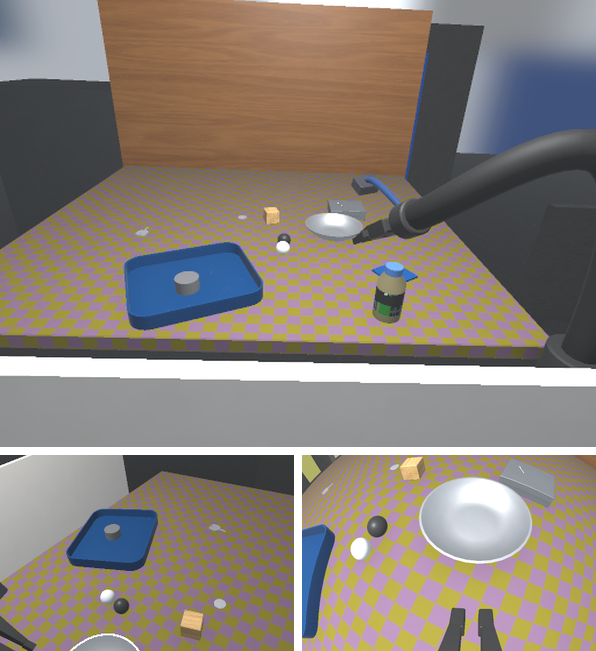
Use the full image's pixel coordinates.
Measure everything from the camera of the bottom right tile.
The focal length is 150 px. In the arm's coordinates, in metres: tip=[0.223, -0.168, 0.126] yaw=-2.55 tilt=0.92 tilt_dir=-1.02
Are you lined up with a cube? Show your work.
Cube: at (412, 468)
Where the gripper would land if lowered straight down: (469, 615)
Error right in the image: about -0.113 m
Error up in the image: about 0.235 m
Image right, in the arm's axes = (cos(yaw), sin(yaw)) = (cos(-2.55), sin(-2.55)) = (-0.830, -0.558)
Image up, in the arm's axes = (-sin(yaw), cos(yaw)) = (0.558, -0.830)
Move = error right * image right + error up * image up = -0.113 * (-0.830, -0.558) + 0.235 * (0.558, -0.830) = (0.225, -0.132) m
Goal = tip + move = (0.223, -0.168) + (0.225, -0.132) = (0.448, -0.300) m
Distance to move = sqrt(0.225^2 + (-0.132)^2) = 0.261 m
Lined up (within 0.02 m)? 0.261 >= 0.02, so no
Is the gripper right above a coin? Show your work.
Coin: at (394, 467)
Where the gripper would land if lowered straight down: (469, 615)
Error right in the image: about -0.187 m
Error up in the image: about 0.298 m
Image right, in the arm's axes = (cos(yaw), sin(yaw)) = (cos(-2.55), sin(-2.55)) = (-0.830, -0.558)
Image up, in the arm's axes = (-sin(yaw), cos(yaw)) = (0.558, -0.830)
Move = error right * image right + error up * image up = -0.187 * (-0.830, -0.558) + 0.298 * (0.558, -0.830) = (0.321, -0.143) m
Goal = tip + move = (0.223, -0.168) + (0.321, -0.143) = (0.544, -0.311) m
Distance to move = sqrt(0.321^2 + (-0.143)^2) = 0.351 m
Lined up (within 0.02 m)? 0.351 >= 0.02, so no
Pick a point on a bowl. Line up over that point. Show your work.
Bowl: at (475, 520)
Where the gripper would land if lowered straight down: (469, 615)
Error right in the image: about 0.004 m
Error up in the image: about 0.128 m
Image right, in the arm's axes = (cos(yaw), sin(yaw)) = (cos(-2.55), sin(-2.55)) = (-0.830, -0.558)
Image up, in the arm's axes = (-sin(yaw), cos(yaw)) = (0.558, -0.830)
Move = error right * image right + error up * image up = 0.004 * (-0.830, -0.558) + 0.128 * (0.558, -0.830) = (0.068, -0.108) m
Goal = tip + move = (0.223, -0.168) + (0.068, -0.108) = (0.291, -0.276) m
Distance to move = sqrt(0.068^2 + (-0.108)^2) = 0.128 m
Lined up already (within 0.02 m)? 0.128 >= 0.02, so no
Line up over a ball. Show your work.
Ball: at (361, 548)
Where the gripper would land if lowered straight down: (469, 615)
Error right in the image: about -0.146 m
Error up in the image: about 0.066 m
Image right, in the arm's axes = (cos(yaw), sin(yaw)) = (cos(-2.55), sin(-2.55)) = (-0.830, -0.558)
Image up, in the arm's axes = (-sin(yaw), cos(yaw)) = (0.558, -0.830)
Move = error right * image right + error up * image up = -0.146 * (-0.830, -0.558) + 0.066 * (0.558, -0.830) = (0.158, 0.027) m
Goal = tip + move = (0.223, -0.168) + (0.158, 0.027) = (0.381, -0.141) m
Distance to move = sqrt(0.158^2 + 0.027^2) = 0.160 m
Lined up already (within 0.02 m)? 0.160 >= 0.02, so no
